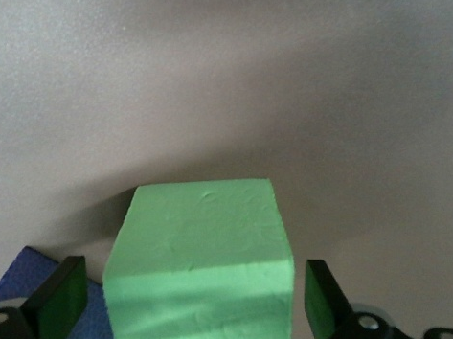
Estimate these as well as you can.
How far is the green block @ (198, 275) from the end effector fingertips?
5.5cm away.
